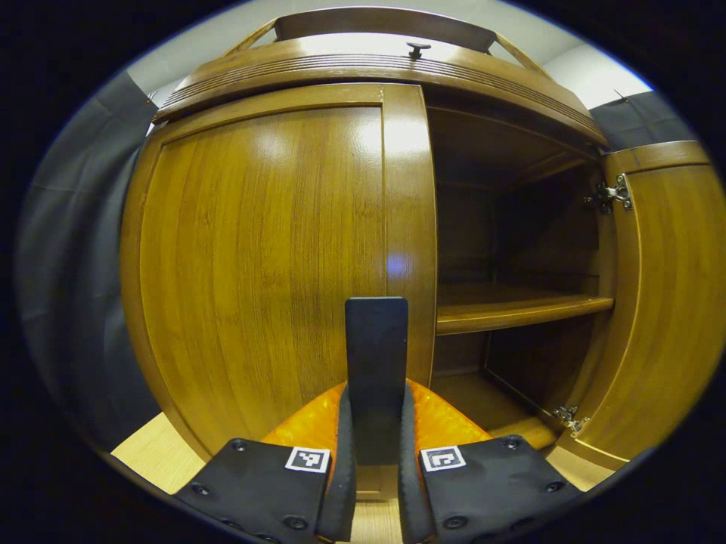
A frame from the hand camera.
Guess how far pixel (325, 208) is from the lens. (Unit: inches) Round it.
Approximately 6 inches

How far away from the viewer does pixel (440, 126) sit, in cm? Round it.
Approximately 22 centimeters

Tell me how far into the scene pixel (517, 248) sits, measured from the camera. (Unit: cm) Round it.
Approximately 42 centimeters

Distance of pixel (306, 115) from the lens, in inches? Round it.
Approximately 6 inches

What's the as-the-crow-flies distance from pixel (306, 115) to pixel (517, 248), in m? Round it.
Approximately 0.46 meters

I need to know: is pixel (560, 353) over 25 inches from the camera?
No

